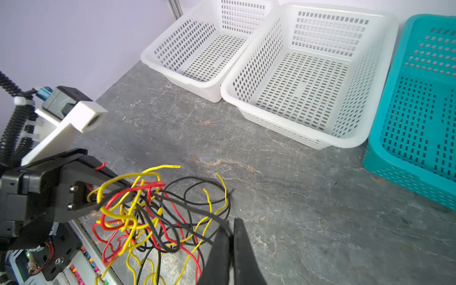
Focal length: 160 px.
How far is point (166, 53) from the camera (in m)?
0.49
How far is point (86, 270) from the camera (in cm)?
31.5
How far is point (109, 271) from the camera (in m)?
0.31
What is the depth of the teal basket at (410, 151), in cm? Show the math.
Physical span: about 32.3 cm
Opposite edges: (409, 18), (409, 189)
Apparent span = 189 - 18 = 171 px
Distance from the camera = focal length * physical span / apparent span = 160 * 32.3 / 171 = 30.2 cm
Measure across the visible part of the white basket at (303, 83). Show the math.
Physical span: about 26.6 cm
Opposite edges: (246, 49), (382, 90)
Apparent span = sqrt((382 - 246)^2 + (90 - 49)^2) = 142 px
